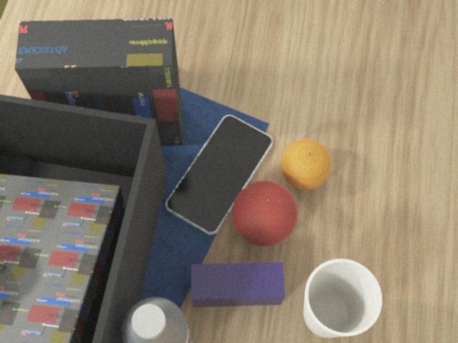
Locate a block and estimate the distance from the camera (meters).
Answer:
(237, 284), 0.709 meters

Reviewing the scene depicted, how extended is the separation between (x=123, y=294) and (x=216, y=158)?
0.25 meters

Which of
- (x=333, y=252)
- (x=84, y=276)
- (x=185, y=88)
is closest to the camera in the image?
(x=84, y=276)

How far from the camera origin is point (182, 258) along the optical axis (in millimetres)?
773

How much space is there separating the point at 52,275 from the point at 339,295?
0.34m

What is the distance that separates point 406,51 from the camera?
89.7 cm

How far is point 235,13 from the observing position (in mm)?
917

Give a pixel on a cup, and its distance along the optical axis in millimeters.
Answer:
(341,299), 753 millimeters

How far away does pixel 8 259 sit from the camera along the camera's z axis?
65.7 cm

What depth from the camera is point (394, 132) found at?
846 millimetres

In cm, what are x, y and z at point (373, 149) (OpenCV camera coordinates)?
(19.6, -3.0, 83.6)

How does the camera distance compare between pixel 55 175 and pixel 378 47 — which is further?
pixel 378 47

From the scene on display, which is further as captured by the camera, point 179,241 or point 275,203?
point 179,241

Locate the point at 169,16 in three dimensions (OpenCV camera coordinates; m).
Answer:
(-0.088, -0.230, 0.913)

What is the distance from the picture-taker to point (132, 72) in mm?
656

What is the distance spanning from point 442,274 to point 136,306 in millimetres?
392

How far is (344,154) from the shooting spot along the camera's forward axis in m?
0.83

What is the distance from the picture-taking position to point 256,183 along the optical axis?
748 mm

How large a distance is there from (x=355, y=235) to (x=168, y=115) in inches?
11.08
